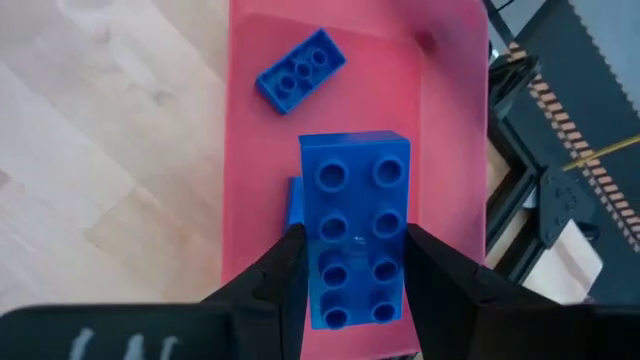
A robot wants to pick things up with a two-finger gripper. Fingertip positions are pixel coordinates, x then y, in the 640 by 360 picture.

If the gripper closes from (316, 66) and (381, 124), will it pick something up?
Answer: No

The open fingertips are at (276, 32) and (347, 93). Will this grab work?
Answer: Yes

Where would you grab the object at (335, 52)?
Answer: [[274, 48], [320, 104]]

